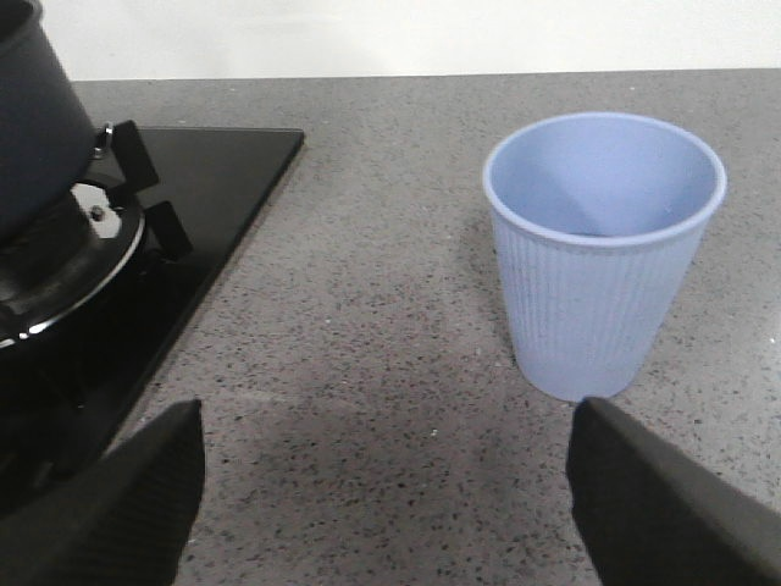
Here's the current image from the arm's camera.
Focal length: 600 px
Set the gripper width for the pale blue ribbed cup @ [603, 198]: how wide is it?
About 7.7 cm
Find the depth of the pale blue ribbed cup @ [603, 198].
About 26.2 cm
